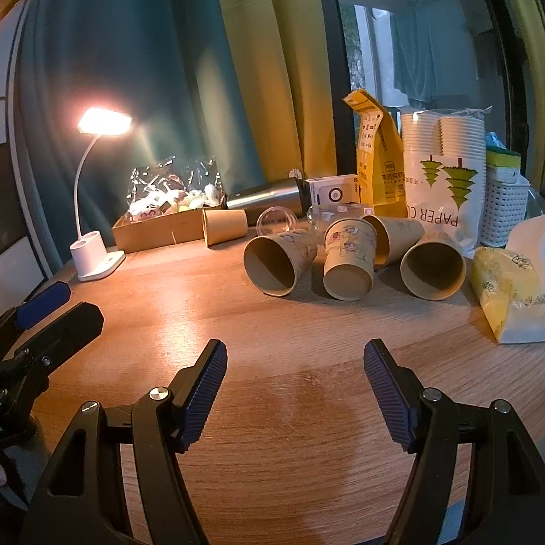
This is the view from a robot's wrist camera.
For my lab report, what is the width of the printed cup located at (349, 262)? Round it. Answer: I'd put it at 5cm.
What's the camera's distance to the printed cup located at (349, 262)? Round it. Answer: About 26cm from the camera.
